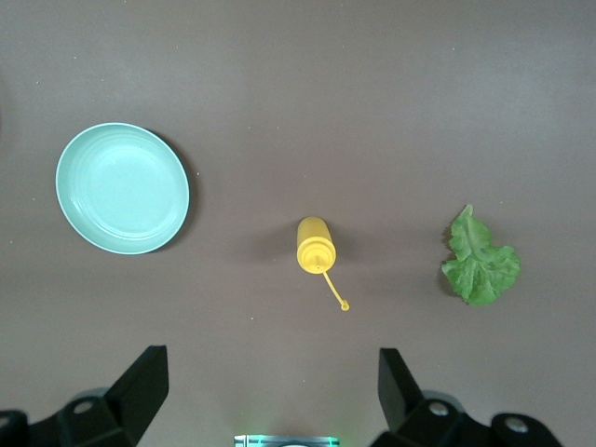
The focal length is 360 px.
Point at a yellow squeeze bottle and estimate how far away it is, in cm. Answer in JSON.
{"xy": [315, 244], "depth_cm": 43.5}
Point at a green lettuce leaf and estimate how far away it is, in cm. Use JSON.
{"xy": [480, 261], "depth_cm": 57.4}
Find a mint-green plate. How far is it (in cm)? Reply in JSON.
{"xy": [122, 188], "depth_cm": 55.5}
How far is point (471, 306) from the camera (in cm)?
61.1
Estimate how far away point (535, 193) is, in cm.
56.5
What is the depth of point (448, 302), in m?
0.61
